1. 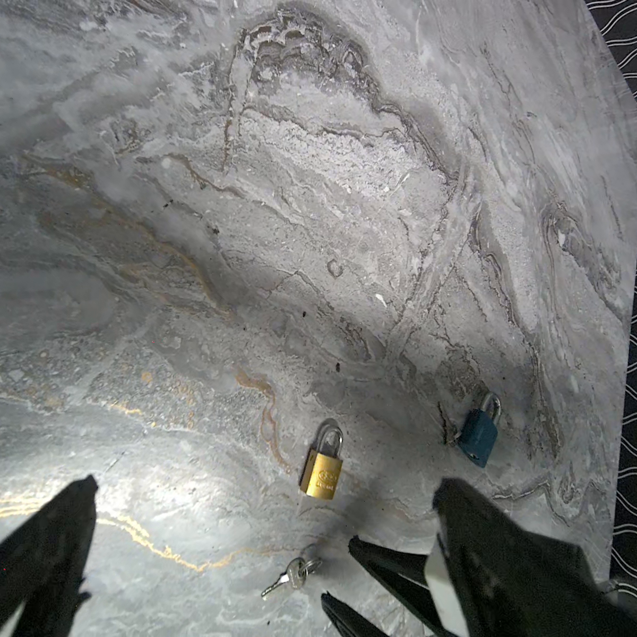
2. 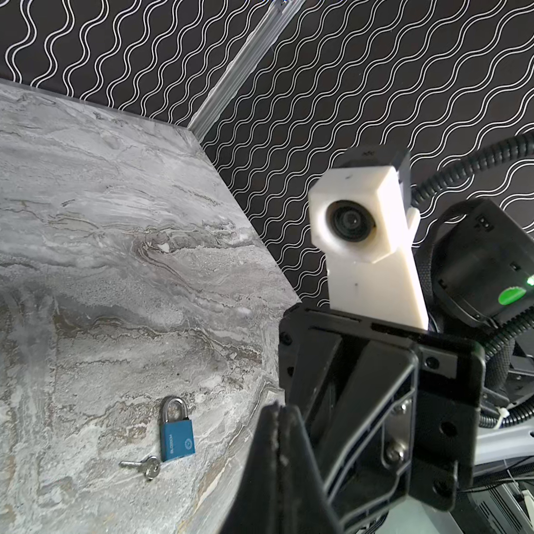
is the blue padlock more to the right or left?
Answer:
Left
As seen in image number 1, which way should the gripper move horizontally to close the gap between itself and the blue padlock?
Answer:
Right
